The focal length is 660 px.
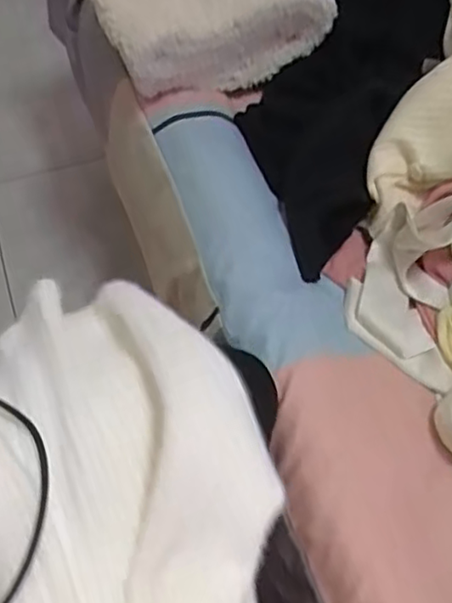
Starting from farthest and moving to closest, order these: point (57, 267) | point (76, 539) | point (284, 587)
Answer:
point (57, 267), point (284, 587), point (76, 539)

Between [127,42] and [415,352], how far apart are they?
0.40 metres

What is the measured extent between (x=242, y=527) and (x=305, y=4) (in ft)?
1.68

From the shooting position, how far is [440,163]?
2.124 ft

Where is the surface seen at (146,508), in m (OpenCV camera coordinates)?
(-0.050, 0.130, 0.407)

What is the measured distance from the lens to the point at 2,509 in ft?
1.22

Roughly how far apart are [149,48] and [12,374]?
0.33m

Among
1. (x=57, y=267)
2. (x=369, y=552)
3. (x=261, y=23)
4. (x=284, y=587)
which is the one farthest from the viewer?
(x=57, y=267)

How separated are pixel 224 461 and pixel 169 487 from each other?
0.04 m

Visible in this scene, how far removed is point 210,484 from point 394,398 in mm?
214

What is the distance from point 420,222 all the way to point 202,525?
36.7 cm

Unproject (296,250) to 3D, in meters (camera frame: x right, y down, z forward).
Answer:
(0.068, -0.049, 0.657)

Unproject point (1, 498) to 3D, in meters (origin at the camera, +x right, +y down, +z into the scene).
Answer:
(-0.132, 0.115, 0.375)

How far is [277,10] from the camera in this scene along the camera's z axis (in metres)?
0.66

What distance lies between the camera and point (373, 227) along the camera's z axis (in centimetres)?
66.8

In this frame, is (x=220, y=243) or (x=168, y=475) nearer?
(x=168, y=475)

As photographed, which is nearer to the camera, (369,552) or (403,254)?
(369,552)

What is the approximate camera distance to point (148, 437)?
42.0 centimetres

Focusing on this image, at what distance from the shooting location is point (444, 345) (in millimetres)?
631

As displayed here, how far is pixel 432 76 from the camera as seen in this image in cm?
63.7

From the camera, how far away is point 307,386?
1.854 feet

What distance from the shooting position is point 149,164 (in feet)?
2.28

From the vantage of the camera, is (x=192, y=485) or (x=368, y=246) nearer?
(x=192, y=485)
